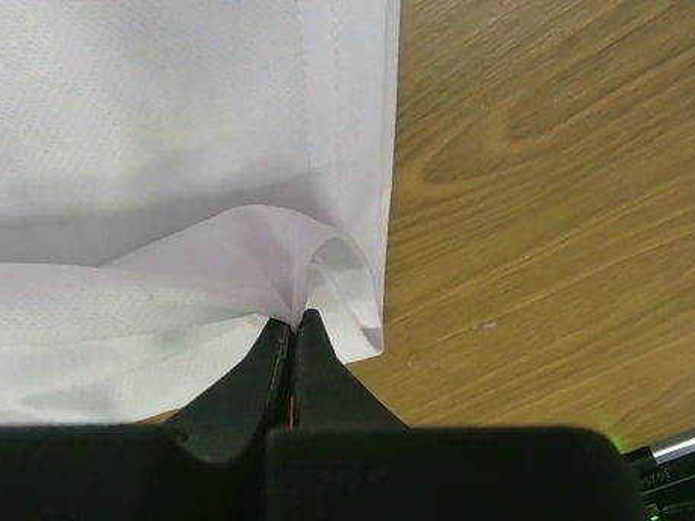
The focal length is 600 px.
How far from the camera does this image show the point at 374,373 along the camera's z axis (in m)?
0.21

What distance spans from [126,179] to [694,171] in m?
0.15

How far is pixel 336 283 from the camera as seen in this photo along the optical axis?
163 millimetres

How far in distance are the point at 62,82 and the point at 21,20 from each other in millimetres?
14

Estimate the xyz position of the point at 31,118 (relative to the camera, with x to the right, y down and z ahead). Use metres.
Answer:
(-0.069, -0.031, 0.125)

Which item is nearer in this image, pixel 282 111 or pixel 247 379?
pixel 247 379

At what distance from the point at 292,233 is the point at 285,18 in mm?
51

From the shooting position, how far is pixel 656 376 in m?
0.23

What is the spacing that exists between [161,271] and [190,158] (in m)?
0.03

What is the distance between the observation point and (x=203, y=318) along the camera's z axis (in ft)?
0.50

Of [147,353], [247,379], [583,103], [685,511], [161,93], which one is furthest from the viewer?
[685,511]

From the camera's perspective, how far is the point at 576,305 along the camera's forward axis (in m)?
0.20

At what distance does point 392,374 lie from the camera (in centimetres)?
21.2

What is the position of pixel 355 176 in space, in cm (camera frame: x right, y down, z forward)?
(0.2, -2.1, 14.8)

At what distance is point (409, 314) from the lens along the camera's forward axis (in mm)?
192

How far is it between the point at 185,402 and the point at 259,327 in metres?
0.04

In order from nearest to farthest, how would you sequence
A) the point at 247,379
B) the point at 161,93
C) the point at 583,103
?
1. the point at 247,379
2. the point at 161,93
3. the point at 583,103

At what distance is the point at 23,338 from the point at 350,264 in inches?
3.55

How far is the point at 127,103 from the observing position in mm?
127

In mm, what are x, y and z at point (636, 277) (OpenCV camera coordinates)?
(93, 6, 195)

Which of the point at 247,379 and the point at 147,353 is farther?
the point at 147,353

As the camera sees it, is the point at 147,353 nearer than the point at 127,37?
No

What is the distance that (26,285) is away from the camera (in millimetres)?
148
